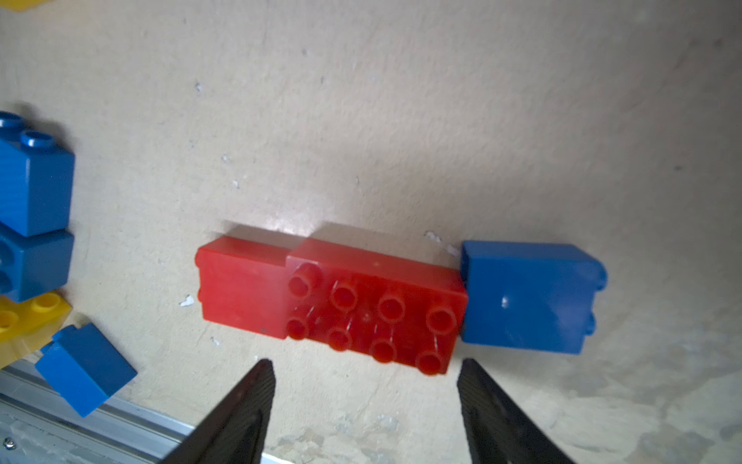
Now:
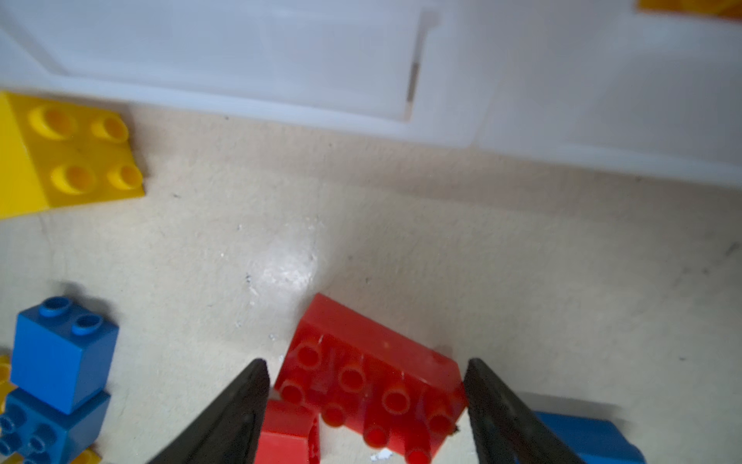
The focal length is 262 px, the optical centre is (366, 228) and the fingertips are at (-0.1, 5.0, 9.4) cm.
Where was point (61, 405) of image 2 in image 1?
[16, 225]
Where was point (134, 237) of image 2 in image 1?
[80, 41]
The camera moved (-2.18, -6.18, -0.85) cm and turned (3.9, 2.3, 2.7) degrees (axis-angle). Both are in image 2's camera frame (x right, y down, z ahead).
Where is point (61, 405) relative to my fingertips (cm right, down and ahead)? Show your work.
In image 1: (16, 225)
Lens distortion: small
Corrected for the turn = (16, 225) rotated by (-3.9, -2.3, -2.7) degrees = (-16, 261)
Parallax in y = 261 - 405 = -144 px
Pixels from centre = 261 - 228 = 33 px
Depth = (focal length × move down - pixels from centre × move ahead) / parallax = (262 × (-6.18) - 33 × (-0.85)) / (-144) = (-1619.16 - (-28.05)) / (-144) = -1591.11 / (-144) = 11.0 cm
Right of the camera ≈ -12.9 cm
Down from the camera ≈ 7.0 cm
From the fingertips = (right, down, depth) - fingertips = (-12.9, 7.0, 11.0) - (-0.1, 5.0, 9.4) = (-12.8, 2.0, 1.6) cm
Would the fingertips close on that exact spot? no
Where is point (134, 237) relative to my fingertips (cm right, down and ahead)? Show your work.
In image 1: (80, 41)
Lens distortion: small
Corrected for the turn = (80, 41) rotated by (-3.9, -2.3, -2.7) degrees = (61, 73)
Parallax in y = 73 - 237 = -164 px
Pixels from centre = 73 - 228 = -155 px
Depth = (focal length × move down - pixels from centre × move ahead) / parallax = (262 × (-6.18) - (-155) × (-0.85)) / (-164) = (-1619.16 - 131.75) / (-164) = -1750.91 / (-164) = 10.7 cm
Right of the camera = (x - centre x) × depth / focal length = (134 - 366) × 10.7 / 262 = -9.5 cm
Down from the camera = (y - centre y) × depth / focal length = (237 - 228) × 10.7 / 262 = 0.4 cm
From the fingertips = (right, down, depth) - fingertips = (-9.5, 0.4, 10.7) - (-0.1, 5.0, 9.4) = (-9.4, -4.6, 1.3) cm
Would the fingertips close on that exact spot? no
